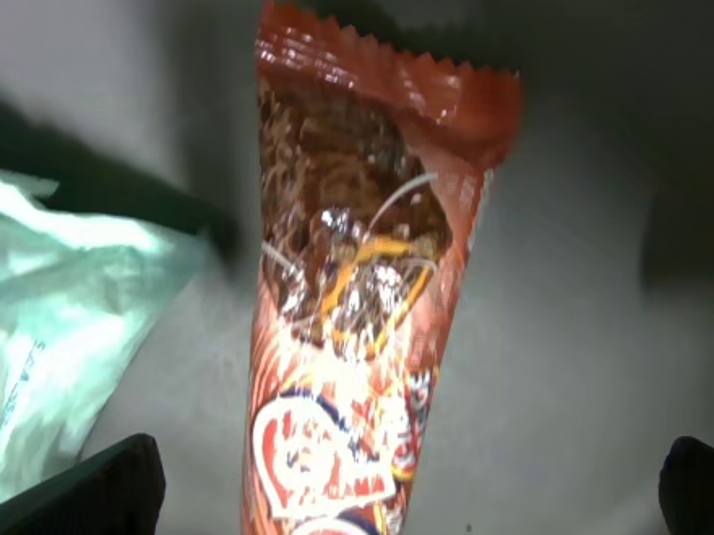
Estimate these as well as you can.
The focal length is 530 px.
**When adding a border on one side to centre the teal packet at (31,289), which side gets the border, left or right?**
left

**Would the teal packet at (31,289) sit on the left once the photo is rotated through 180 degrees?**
no

